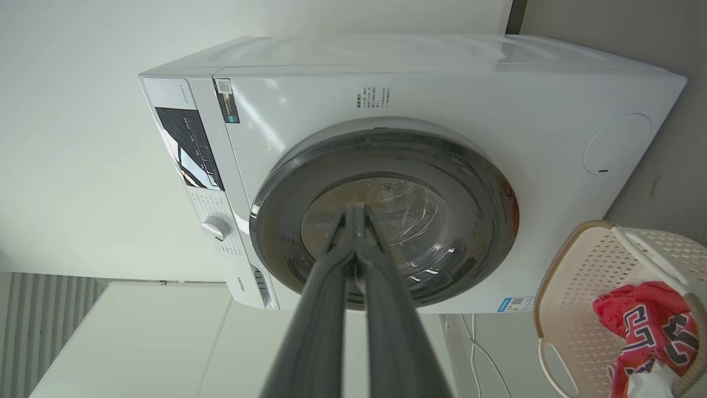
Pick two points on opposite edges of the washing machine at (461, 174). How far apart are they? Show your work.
Actual size ≈ 81.6 cm
Edge pixels: (178, 174), (630, 174)
Apparent size = 630 − 178 = 452 px
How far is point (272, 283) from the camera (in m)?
0.66
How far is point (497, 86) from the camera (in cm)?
38.0
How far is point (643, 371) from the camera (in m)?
0.34
